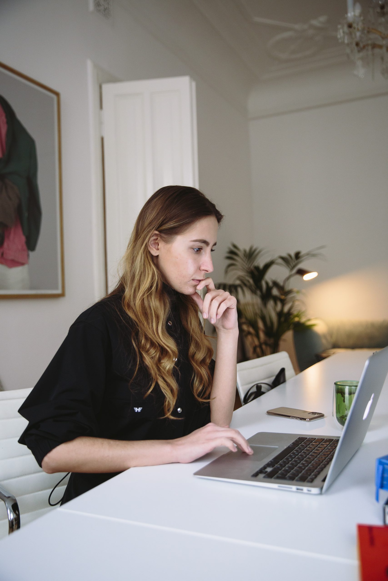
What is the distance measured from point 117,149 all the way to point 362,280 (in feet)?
12.7

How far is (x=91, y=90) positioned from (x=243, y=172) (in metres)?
3.30

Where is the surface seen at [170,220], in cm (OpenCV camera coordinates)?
(-7, -21, 136)

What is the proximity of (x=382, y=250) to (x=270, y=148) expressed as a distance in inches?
80.4

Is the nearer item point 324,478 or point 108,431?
point 324,478

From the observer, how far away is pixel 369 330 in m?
5.55

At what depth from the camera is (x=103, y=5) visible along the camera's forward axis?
325 centimetres

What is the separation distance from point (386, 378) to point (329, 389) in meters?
0.43

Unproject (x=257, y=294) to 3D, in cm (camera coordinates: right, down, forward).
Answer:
(75, 5, 541)

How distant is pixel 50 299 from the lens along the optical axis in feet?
9.11

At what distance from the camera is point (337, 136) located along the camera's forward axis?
233 inches

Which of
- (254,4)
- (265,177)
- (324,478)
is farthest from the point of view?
(265,177)

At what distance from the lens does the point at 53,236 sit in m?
2.78

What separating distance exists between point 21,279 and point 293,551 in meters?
2.22

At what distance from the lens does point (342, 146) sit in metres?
5.89

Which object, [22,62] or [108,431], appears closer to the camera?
[108,431]

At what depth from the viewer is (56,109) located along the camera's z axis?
9.23 feet

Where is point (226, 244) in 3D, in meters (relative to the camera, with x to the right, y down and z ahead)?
(0.39, -0.55, 5.48)

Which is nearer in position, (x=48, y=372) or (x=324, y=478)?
(x=324, y=478)

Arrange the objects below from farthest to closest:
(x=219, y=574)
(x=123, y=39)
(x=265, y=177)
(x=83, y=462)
(x=265, y=177), (x=123, y=39), (x=83, y=462), (x=219, y=574)

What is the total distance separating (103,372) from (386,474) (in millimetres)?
671

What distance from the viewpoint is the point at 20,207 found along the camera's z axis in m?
2.50

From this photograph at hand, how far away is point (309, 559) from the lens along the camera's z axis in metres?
0.59
